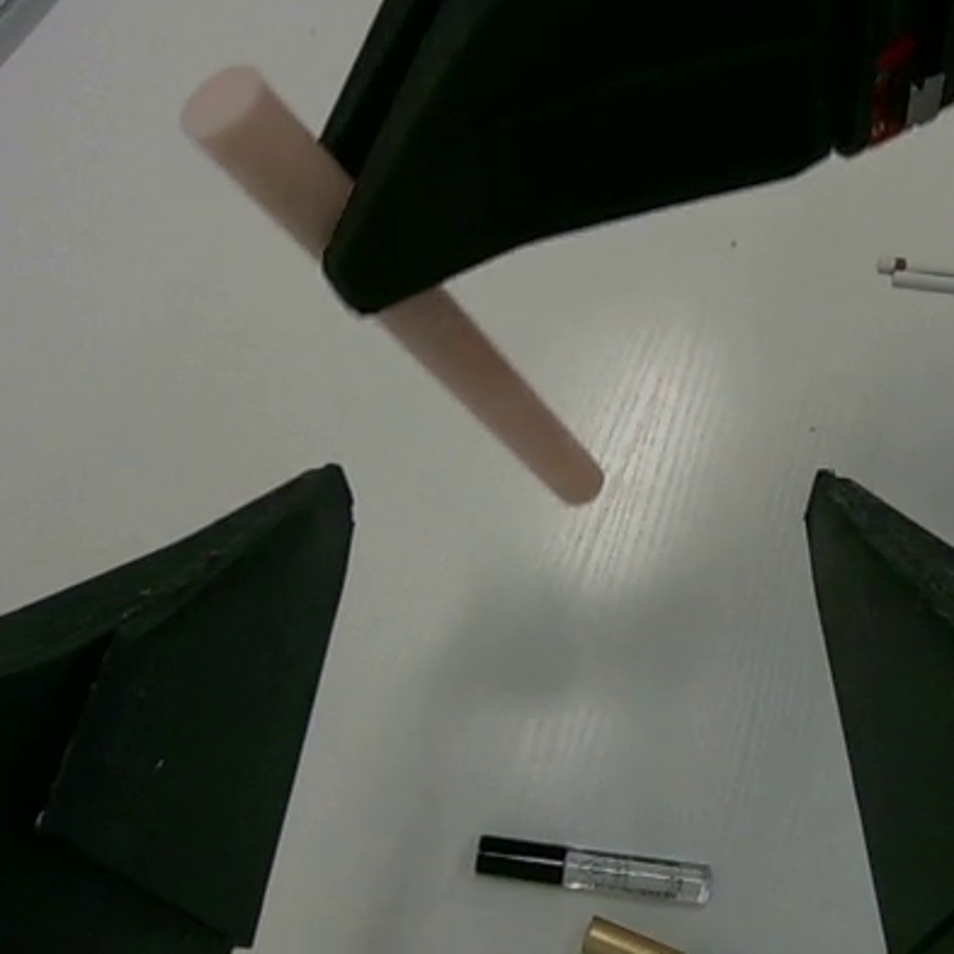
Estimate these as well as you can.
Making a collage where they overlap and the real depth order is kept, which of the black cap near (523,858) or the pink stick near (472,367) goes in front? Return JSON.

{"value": "the pink stick"}

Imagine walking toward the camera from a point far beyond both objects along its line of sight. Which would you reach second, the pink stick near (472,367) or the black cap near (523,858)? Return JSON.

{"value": "the pink stick"}

